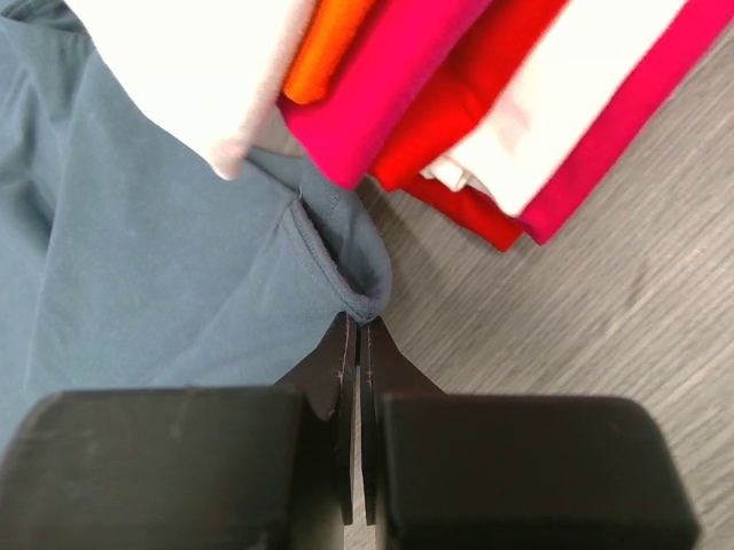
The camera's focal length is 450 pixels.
Operator: how much farther is the spot at pixel (134, 234) compared to the spot at pixel (682, 133)
Measure in mm. A rough figure will do. Digits only.
Robot: 92
Operator: the spot at pixel (352, 366) vs the spot at pixel (681, 103), which is further away
Robot: spot at pixel (681, 103)
Operator: Say the depth of the spot at pixel (168, 47). Measure in mm. A rough figure will do. Digits only.
Robot: 91
Operator: Please tell me the depth of the spot at pixel (92, 293) as seen from the camera. Measure in mm. A rough figure will do. Digits only.
Robot: 257
Operator: distance camera the spot at pixel (507, 154)
Measure in mm. A rough figure will do. Digits only.
Robot: 125
